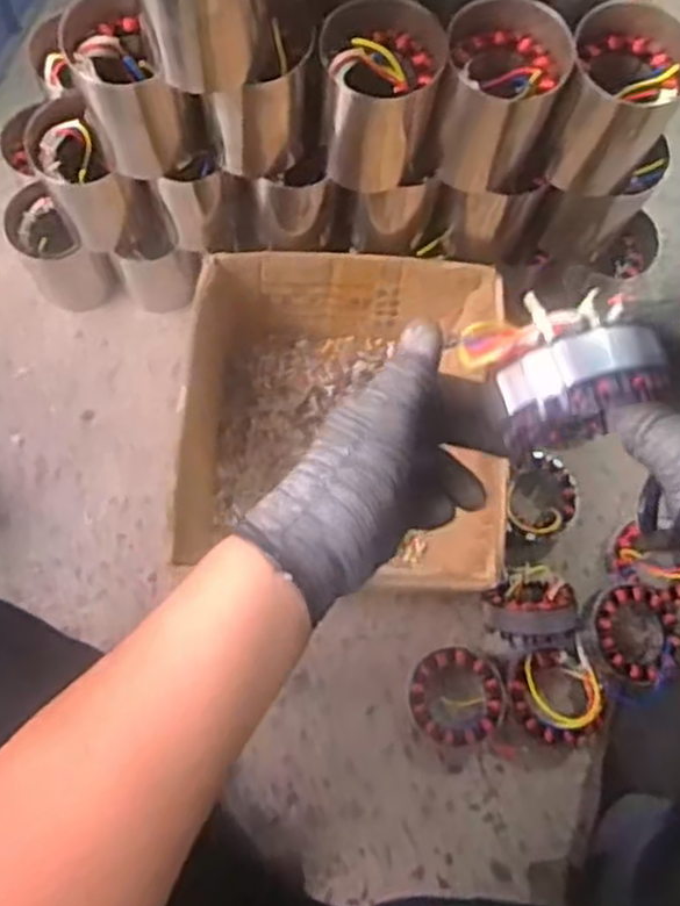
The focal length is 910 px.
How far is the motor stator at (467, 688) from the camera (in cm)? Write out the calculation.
Endpoints: (456, 646), (456, 748)
Real span ≈ 9.5 cm
Span in pixels = 748 - 646 = 102 px
Depth = focal length * real span / span in pixels = 910 * 9.5 / 102 = 84.8 cm
